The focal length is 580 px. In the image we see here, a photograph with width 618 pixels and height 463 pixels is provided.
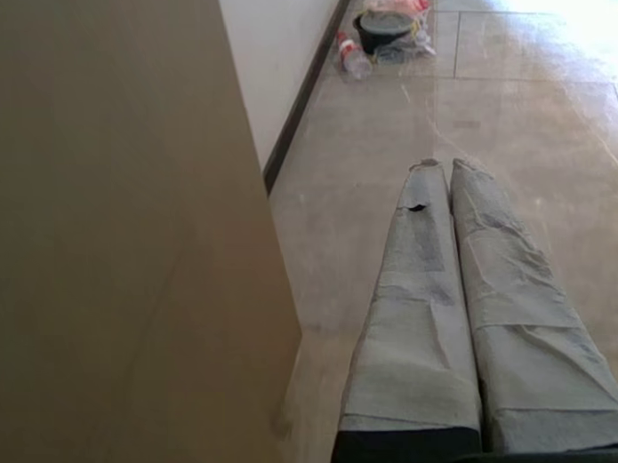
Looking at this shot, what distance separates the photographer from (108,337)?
1.141ft

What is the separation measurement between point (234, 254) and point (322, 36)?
3.758 feet

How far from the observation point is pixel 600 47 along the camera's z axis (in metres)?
1.466

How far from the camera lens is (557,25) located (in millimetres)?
1585

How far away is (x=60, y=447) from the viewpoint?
1.033ft

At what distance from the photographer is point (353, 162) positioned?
1237 mm

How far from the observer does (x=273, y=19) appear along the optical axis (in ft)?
3.874

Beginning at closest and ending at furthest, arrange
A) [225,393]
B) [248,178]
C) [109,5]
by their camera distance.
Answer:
[109,5] < [225,393] < [248,178]

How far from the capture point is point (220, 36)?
56.4 cm

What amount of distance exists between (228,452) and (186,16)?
1.205 feet

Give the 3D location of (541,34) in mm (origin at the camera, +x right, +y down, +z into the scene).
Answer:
(658, -563, 1560)

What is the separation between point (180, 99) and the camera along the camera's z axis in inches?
17.08

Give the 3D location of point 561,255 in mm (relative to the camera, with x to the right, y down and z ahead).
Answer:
(444, 44, 975)

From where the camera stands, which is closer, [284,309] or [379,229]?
[284,309]

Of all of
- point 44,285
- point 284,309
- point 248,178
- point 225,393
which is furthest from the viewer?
point 284,309

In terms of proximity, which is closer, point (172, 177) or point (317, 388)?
point (172, 177)

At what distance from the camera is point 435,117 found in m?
1.322

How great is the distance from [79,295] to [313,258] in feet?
2.444

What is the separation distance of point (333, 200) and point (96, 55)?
2.796 feet

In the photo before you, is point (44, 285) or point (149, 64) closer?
point (44, 285)

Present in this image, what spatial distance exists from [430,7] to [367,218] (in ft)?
3.203

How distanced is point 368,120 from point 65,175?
110.1 cm

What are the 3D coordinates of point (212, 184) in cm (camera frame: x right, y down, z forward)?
(-7.9, -4.0, 50.7)
